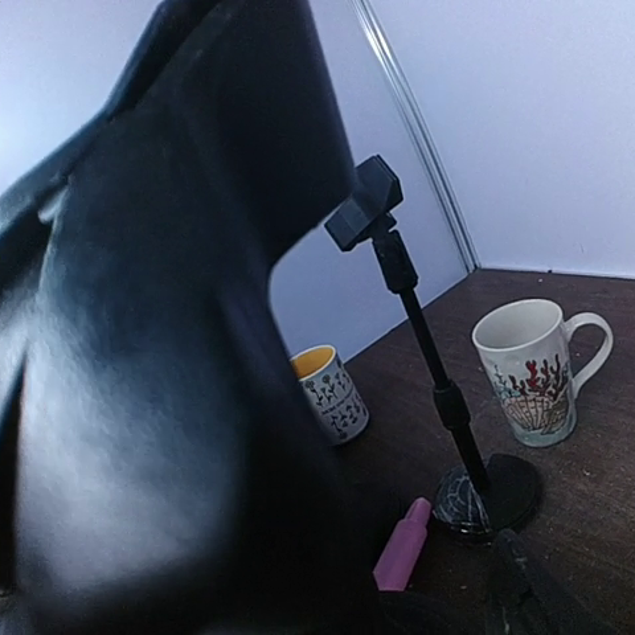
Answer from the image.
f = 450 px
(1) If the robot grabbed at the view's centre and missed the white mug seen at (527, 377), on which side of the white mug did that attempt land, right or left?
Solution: left
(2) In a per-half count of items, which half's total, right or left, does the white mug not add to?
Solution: left
